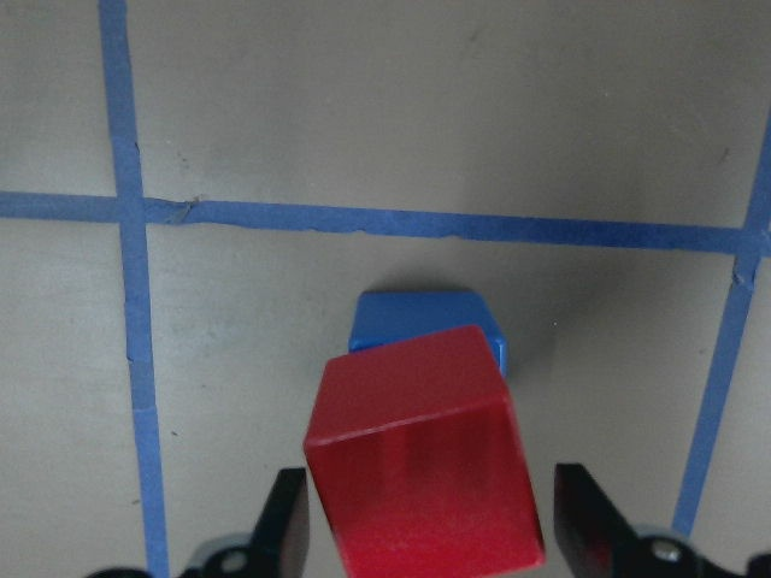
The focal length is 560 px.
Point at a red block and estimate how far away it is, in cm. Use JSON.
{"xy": [416, 456], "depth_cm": 13.0}
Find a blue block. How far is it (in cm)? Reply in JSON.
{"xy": [389, 316], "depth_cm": 19.2}
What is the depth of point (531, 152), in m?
0.205
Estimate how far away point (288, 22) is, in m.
0.192
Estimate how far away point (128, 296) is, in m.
0.221
